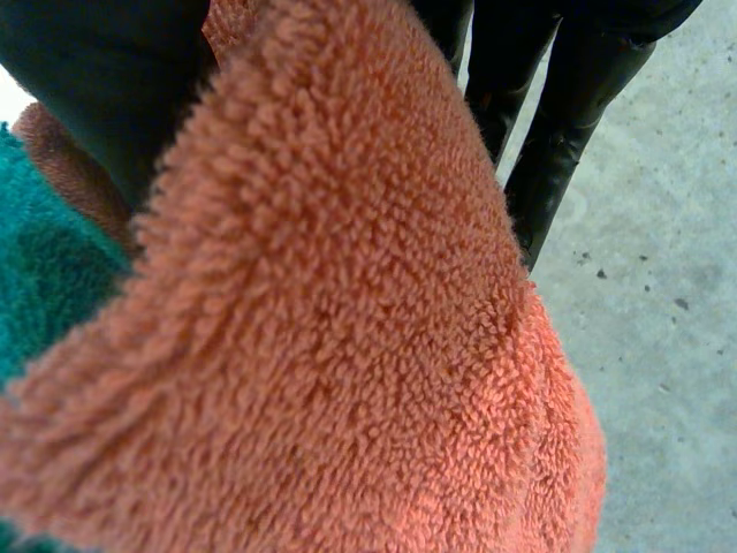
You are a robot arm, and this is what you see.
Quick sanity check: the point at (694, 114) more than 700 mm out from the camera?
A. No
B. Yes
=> A. No
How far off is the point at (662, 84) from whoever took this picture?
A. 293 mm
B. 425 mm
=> B. 425 mm
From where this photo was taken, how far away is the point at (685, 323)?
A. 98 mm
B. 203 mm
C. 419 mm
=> C. 419 mm
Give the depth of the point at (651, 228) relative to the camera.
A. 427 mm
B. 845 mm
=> A. 427 mm
